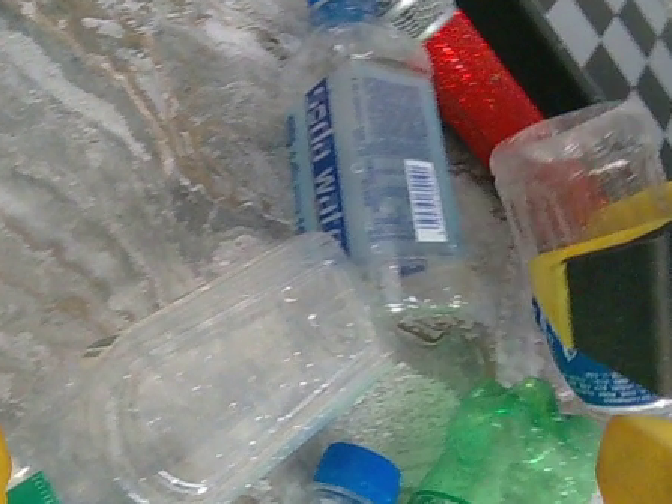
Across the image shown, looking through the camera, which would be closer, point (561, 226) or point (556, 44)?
point (561, 226)

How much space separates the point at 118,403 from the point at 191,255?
3.54 inches

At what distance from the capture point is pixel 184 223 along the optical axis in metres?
0.23

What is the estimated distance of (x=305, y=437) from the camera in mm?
185

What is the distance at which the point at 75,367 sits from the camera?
7.32 inches

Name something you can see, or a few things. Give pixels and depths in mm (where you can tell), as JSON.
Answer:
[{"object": "blue-labelled bottle", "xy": [382, 163], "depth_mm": 223}, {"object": "blue cap", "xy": [357, 476], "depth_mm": 209}, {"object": "green bottle", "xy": [480, 501], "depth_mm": 224}, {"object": "clear label-less bottle", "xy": [232, 381]}]

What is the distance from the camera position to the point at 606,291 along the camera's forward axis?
0.21 metres

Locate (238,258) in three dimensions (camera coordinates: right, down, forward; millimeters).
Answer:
(-41, 2, 242)

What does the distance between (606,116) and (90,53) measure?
0.670 feet

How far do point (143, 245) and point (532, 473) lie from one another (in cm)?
17.6

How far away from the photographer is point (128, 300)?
212mm

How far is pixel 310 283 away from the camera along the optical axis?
195mm

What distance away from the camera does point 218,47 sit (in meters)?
0.26

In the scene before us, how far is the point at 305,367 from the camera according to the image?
185mm

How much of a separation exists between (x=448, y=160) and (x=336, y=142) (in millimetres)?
127

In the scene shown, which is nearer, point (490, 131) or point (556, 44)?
point (490, 131)

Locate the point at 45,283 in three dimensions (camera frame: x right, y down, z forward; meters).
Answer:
(-0.100, 0.011, 0.196)
